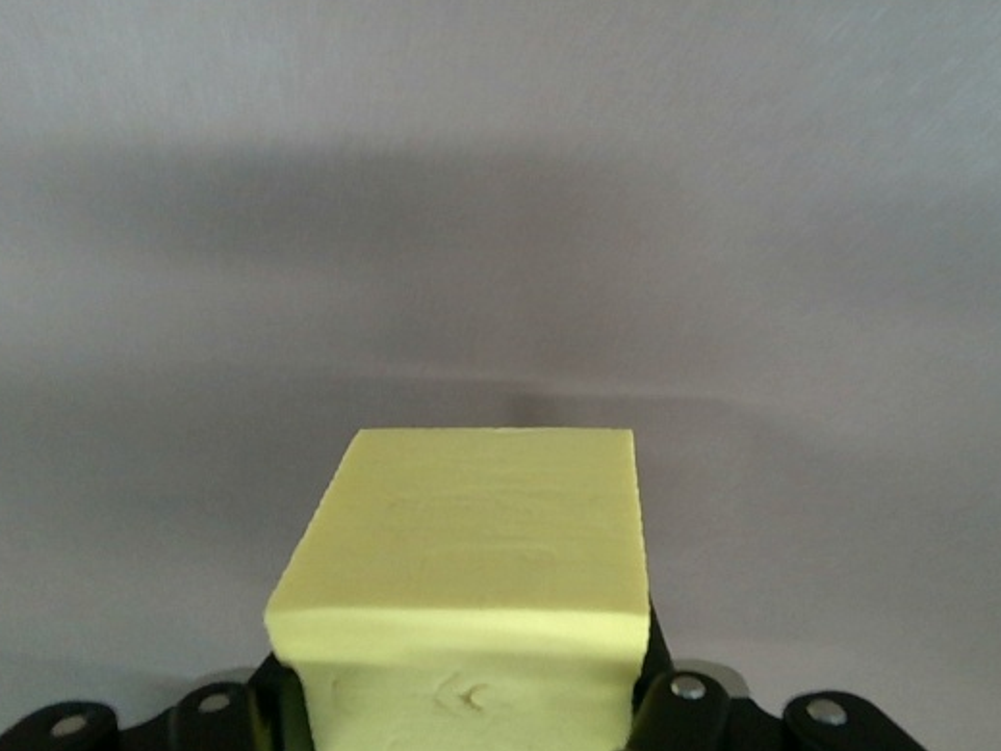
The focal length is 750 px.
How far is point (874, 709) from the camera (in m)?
0.107
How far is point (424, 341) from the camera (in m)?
0.216
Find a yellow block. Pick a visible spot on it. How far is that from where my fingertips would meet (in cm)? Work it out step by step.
Where the fingertips would meet: pixel (481, 619), depth ~ 16.4 cm
Yellow block: pixel (459, 613), depth ~ 11.9 cm
Ahead = object depth - fingertip depth = 11.9 - 16.4 = -4.5 cm
Right of the fingertips ~ -0.1 cm
Down from the fingertips ~ -1.7 cm
Distance = sqrt(ahead**2 + right**2 + down**2) = sqrt((-4.5)**2 + (-0.1)**2 + (-1.7)**2) = 4.8 cm
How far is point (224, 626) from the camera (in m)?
0.259
